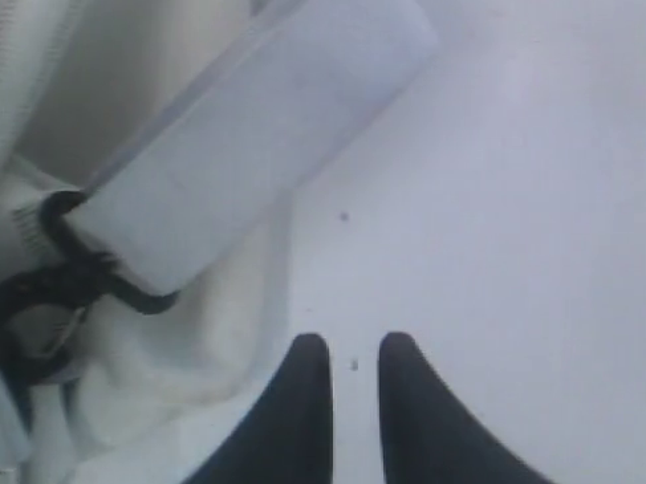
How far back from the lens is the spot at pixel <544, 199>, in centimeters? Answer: about 22.9 centimeters
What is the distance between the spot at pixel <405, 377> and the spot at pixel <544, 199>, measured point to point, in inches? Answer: about 5.9 inches
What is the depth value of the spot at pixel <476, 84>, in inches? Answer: about 9.0 inches
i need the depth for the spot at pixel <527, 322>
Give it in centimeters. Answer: about 23.4 centimeters
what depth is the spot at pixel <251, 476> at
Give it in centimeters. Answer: about 7.5 centimeters
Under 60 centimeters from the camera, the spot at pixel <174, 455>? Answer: yes
